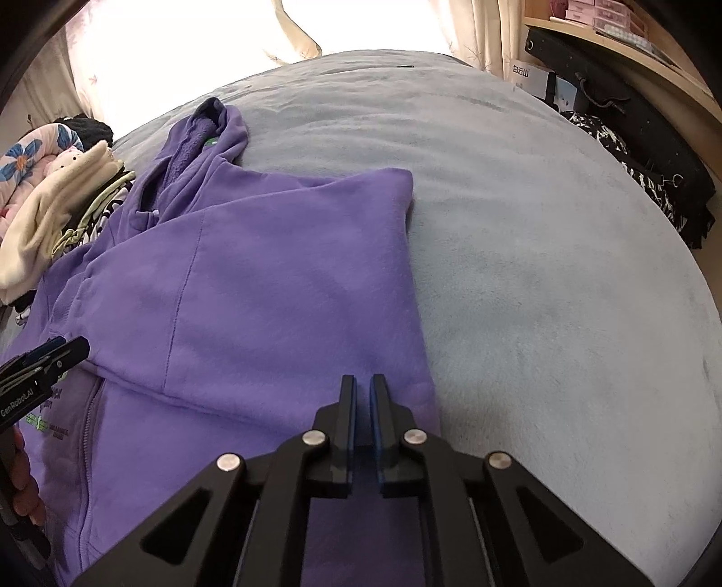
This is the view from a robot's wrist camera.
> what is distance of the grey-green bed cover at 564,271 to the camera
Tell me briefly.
Maybe 15.6cm.
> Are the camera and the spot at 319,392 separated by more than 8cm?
yes
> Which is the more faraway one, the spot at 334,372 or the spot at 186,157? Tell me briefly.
The spot at 186,157, by depth.
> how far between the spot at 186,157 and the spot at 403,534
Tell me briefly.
Straight line: 42.8cm.
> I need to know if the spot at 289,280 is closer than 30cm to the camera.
yes
